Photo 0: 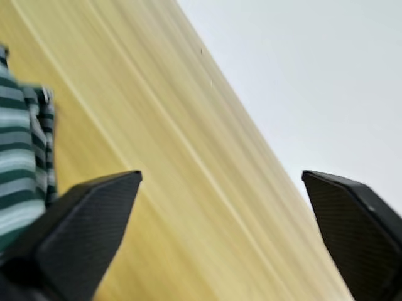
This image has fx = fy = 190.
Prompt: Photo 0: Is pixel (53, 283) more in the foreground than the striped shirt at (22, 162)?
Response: Yes.

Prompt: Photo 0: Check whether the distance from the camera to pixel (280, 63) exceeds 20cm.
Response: Yes.

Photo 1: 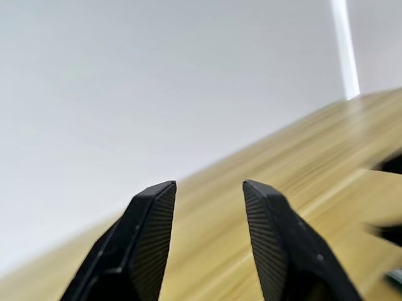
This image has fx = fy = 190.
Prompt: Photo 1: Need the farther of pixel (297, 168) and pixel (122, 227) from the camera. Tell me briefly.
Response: The more distant is pixel (297, 168).

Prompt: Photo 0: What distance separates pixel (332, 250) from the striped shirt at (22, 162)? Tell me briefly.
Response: Around 21.6cm.

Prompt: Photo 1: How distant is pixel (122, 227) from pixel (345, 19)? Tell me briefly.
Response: About 112.3cm.

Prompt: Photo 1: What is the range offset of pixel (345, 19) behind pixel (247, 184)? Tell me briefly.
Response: 68.2cm farther.

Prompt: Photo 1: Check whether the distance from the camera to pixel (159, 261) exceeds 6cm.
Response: Yes.

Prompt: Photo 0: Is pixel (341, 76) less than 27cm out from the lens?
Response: No.

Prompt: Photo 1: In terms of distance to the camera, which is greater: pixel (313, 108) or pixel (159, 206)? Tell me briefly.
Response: The more distant is pixel (313, 108).

